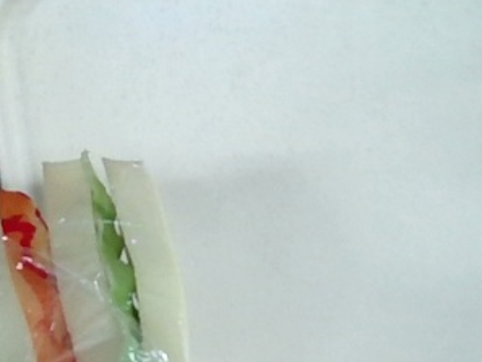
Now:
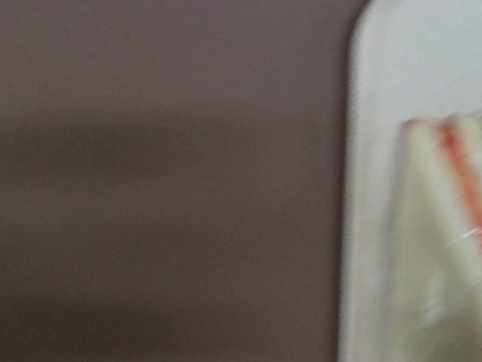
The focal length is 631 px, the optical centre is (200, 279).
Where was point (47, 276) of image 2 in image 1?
out of view
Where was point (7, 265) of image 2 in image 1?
out of view
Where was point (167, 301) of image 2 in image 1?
out of view
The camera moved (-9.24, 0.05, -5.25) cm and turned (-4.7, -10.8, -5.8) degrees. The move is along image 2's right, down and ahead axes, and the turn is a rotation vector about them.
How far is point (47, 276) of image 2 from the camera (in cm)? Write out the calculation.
Same point in image 1: out of view, so can't triangulate
Depth: about 34.5 cm
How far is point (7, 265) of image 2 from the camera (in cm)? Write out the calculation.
Same point in image 1: out of view, so can't triangulate
Depth: about 34.5 cm
